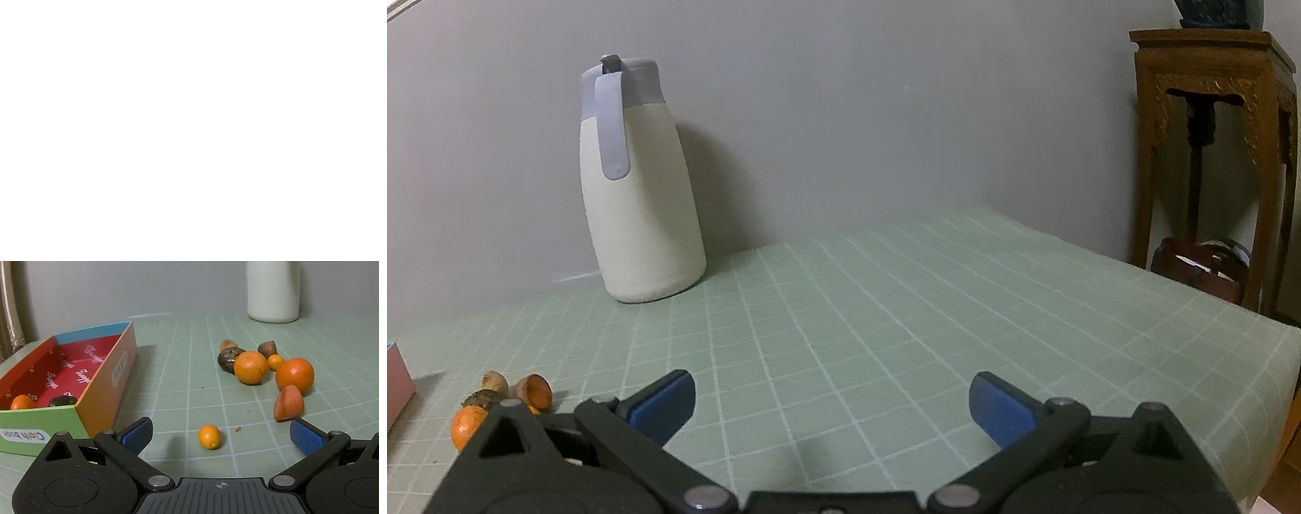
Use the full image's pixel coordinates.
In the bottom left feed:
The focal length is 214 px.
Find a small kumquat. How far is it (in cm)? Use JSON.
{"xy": [209, 436], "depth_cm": 15.9}
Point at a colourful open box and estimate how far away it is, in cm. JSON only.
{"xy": [95, 388], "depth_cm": 15.7}
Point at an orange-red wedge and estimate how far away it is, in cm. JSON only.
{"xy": [289, 404], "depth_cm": 17.3}
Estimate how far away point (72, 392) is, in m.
0.236
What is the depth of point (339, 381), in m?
0.242
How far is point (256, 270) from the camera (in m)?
0.428
